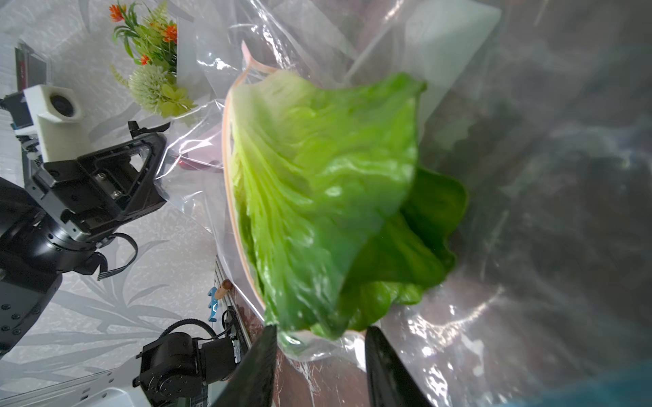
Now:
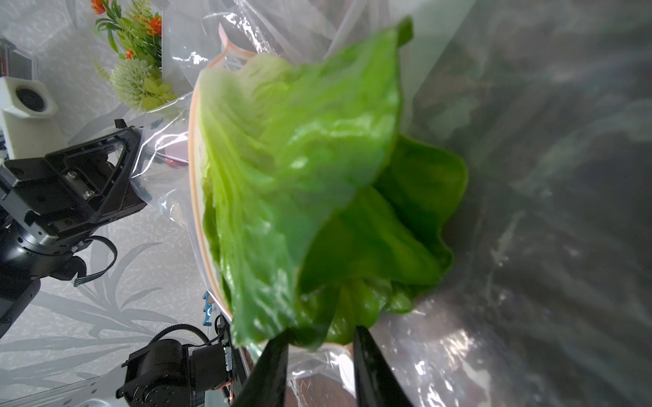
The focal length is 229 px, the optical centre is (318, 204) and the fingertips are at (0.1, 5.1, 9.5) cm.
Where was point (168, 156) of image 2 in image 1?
[190, 159]
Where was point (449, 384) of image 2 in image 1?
[450, 362]
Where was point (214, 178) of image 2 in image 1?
[250, 191]
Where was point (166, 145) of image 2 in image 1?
[190, 149]
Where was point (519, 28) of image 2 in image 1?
[508, 62]
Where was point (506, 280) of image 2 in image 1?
[496, 266]
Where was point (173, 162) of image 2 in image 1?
[192, 164]
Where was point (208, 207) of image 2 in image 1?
[241, 214]
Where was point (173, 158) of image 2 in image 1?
[194, 161]
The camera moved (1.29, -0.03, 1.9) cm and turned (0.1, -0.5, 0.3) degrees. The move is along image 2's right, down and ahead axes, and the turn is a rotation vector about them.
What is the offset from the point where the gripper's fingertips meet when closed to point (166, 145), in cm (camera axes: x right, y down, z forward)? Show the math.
Same point in image 1: (190, 149)
Lens distortion: small
Without the rotation = (190, 149) rotated by (-0.1, 0.5, -0.3) degrees = (192, 150)
Parallax in x = 192 - 166 = 26 px
Pixels from centre = 192 - 318 = -126 px
Depth = (focal length × move right - pixels from centre × move ahead) / parallax = (229 × 1.29 - (-126) × 1.9) / 26 = (295.41 - (-239.4)) / 26 = 534.81 / 26 = 20.6 cm
Right of the camera ≈ -13.7 cm
Down from the camera ≈ -5.0 cm
Offset = (right, down, depth) - fingertips = (-13.7, -5.0, 20.6) - (0.1, 5.1, 9.5) = (-13.8, -10.1, 11.1) cm
Would the fingertips close on that exact spot? no
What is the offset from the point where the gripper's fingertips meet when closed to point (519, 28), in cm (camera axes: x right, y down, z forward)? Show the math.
Same point in image 1: (508, 62)
Lens distortion: small
Without the rotation = (508, 62) rotated by (-0.1, 0.5, -0.3) degrees = (510, 61)
Parallax in y = 61 - 28 = 33 px
Pixels from centre = 61 - 204 = -143 px
Depth = (focal length × move down - pixels from centre × move ahead) / parallax = (229 × (-0.03) - (-143) × 1.9) / 33 = (-6.87 - (-271.7)) / 33 = 264.83 / 33 = 8.0 cm
Right of the camera ≈ 7.1 cm
Down from the camera ≈ -5.8 cm
Offset = (right, down, depth) - fingertips = (7.1, -5.8, 8.0) - (0.1, 5.1, 9.5) = (7.0, -10.9, -1.5) cm
Would the fingertips close on that exact spot? no
